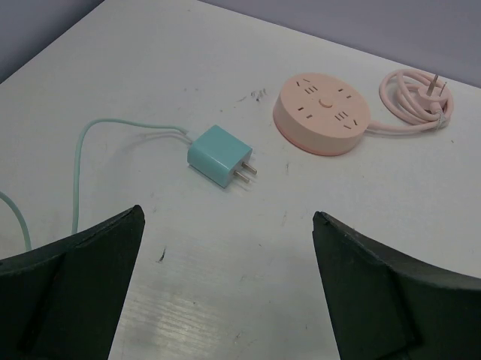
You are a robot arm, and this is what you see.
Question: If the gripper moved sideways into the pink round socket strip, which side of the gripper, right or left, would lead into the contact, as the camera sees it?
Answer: Right

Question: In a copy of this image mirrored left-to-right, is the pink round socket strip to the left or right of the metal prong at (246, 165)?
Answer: Left

